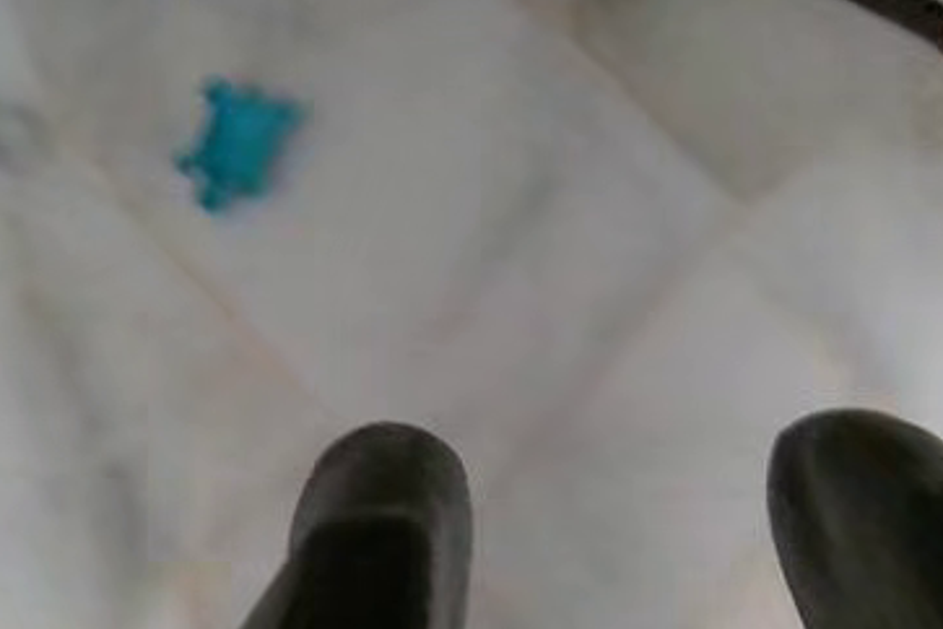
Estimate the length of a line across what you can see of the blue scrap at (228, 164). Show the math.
True size ≈ 9.4 cm
Edges: (209, 213), (259, 90)
Size in pixels = √((259 - 209)² + (213 - 90)²) = 133 px
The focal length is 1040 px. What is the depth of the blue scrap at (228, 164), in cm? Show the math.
Distance = focal length · true size / size in pixels = 1040 · 9.4 / 133 = 73.5 cm
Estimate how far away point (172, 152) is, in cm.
75.6
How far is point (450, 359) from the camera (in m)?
0.686
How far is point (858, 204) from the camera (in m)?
0.662
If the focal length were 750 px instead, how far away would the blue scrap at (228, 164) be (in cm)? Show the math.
Distance = focal length · true size / size in pixels = 750 · 9.4 / 133 = 53.0 cm
